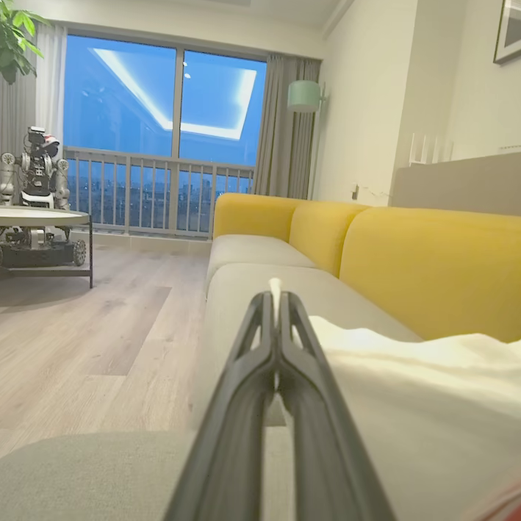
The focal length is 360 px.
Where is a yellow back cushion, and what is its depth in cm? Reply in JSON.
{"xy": [323, 218], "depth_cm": 192.8}
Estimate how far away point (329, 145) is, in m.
2.914
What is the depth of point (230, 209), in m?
2.634
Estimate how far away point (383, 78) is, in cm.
202.9
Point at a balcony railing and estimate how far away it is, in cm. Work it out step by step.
Location: (157, 202)
Opposite edges: (151, 232), (159, 157)
Apparent size = √((159 − 151)² + (232 − 157)²) = 75 px
Real size ≈ 72.9 cm
Distance = focal length × real size ÷ apparent size = 360 × 72.9 ÷ 75 = 349.9 cm
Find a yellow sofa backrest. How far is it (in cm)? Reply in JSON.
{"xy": [506, 277], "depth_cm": 71.9}
